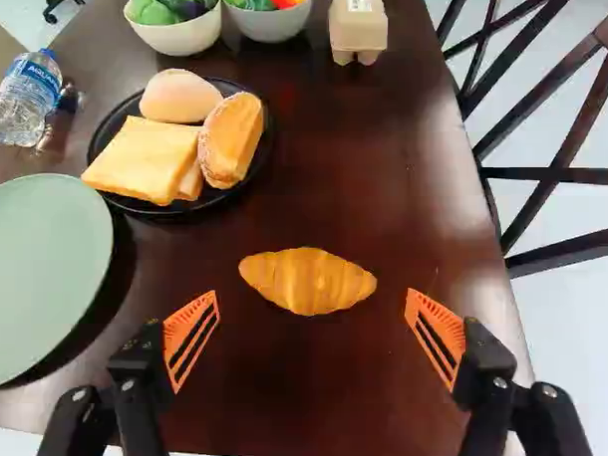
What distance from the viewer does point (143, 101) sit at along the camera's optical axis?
13.37 inches

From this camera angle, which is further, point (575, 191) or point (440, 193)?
point (575, 191)

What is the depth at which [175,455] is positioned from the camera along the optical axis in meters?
0.203

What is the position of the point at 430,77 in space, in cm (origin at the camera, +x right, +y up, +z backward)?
(21.8, 26.1, -41.6)

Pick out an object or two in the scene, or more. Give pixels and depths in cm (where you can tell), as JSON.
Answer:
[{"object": "water bottle", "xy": [24, 98]}, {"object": "egg carton", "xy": [358, 24], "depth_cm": 39.0}, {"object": "empty pale green plate", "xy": [38, 273], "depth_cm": 27.0}, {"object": "golden croissant", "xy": [308, 281], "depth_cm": 22.3}]

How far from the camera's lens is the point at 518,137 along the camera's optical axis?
1.311m

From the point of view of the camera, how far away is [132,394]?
9.8cm

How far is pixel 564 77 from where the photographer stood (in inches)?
16.66

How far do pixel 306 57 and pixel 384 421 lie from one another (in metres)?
0.552

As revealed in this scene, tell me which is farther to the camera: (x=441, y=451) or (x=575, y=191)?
(x=575, y=191)

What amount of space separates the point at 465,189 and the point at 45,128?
0.633 m

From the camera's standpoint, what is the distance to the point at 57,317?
0.806 ft

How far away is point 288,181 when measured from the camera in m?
0.329

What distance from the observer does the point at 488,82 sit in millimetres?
606

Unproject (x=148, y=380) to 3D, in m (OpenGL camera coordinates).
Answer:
(-0.071, -0.070, -0.107)

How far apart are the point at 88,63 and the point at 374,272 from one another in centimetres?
62.3

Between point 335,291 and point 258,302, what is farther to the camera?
point 258,302

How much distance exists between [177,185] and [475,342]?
31.8 centimetres
